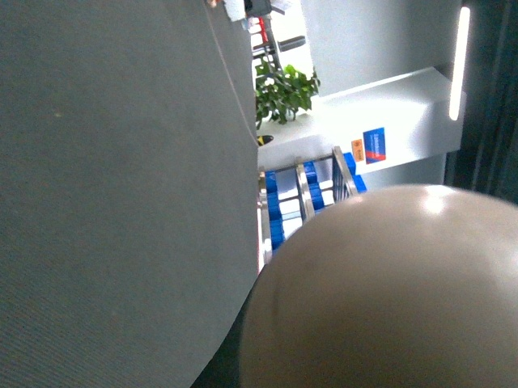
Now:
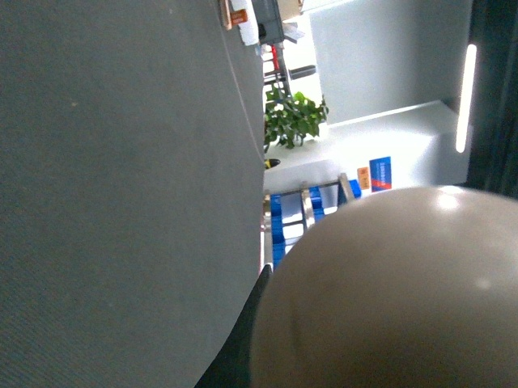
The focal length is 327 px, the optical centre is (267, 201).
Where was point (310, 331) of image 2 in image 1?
on the gripper
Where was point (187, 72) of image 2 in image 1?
[172, 60]
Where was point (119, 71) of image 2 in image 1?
[101, 71]
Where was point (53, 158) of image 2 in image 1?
[41, 175]
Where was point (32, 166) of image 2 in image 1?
[21, 187]
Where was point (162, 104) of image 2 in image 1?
[149, 99]
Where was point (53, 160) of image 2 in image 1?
[41, 177]
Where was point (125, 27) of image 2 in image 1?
[103, 21]
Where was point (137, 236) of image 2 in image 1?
[133, 240]
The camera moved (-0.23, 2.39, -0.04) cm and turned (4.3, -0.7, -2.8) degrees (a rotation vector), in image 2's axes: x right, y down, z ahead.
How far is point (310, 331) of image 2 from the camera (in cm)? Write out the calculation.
In image 1: it moves with the camera, so can't triangulate
Depth by eye ≈ 7.3 cm
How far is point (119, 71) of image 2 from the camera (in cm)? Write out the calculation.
In image 1: (101, 71)
Lens distortion: small
Corrected for the turn = (101, 71) rotated by (-4.3, 0.7, 2.8) degrees = (116, 92)
Shift in y = 92 − 71 = 21 px
Pixels from centre = 92 − 201 = -109 px
Depth = (focal length × move down − pixels from centre × move ahead) ÷ shift = (327 × 2.39 − (-109) × (-0.04)) ÷ 21 = (781.53 − 4.36) ÷ 21 = 777.17 ÷ 21 = 37.0 cm
